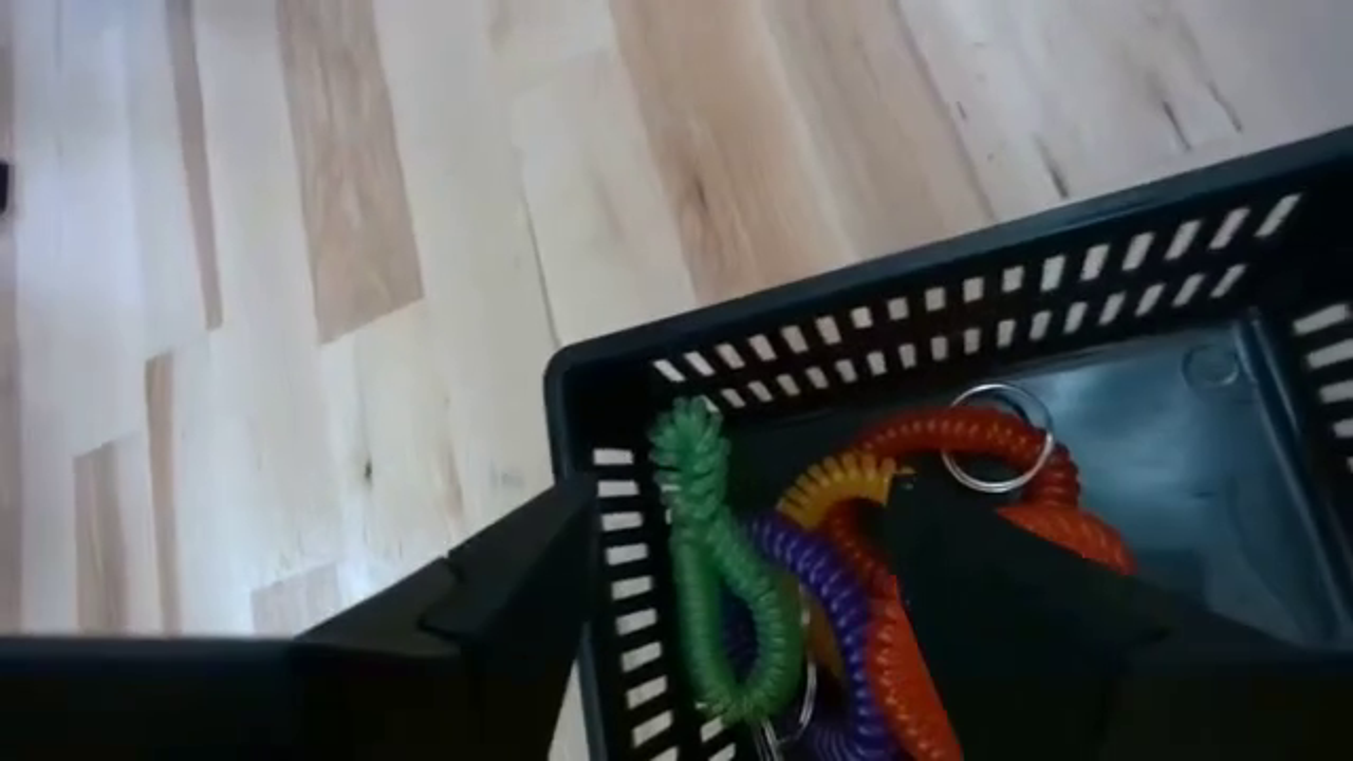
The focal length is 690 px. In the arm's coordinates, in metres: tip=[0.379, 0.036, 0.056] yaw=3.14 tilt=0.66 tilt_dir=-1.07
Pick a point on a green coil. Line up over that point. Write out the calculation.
Green coil: at (709, 554)
Where the gripper would land: (802, 509)
Gap right in the picture ≈ -0.017 m
Gap up in the picture ≈ -0.010 m
Picture right, in the arm's axes = (cos(yaw), sin(yaw)) = (cos(3.14), sin(3.14)) = (-1.000, 0.002)
Picture up, in the arm's axes = (-sin(yaw), cos(yaw)) = (-0.002, -1.000)
Move = gap right × picture right + gap up × picture up = -0.017 × (-1.000, 0.002) + (-0.010) × (-0.002, -1.000) = (0.017, 0.010) m
Goal = tip + move = (0.379, 0.036) + (0.017, 0.010) = (0.396, 0.046) m
Distance to move = √(0.017² + 0.010²) = 0.01972 m
Lined up before moving (within 0.02 m)? 0.01972 < 0.02, so yes
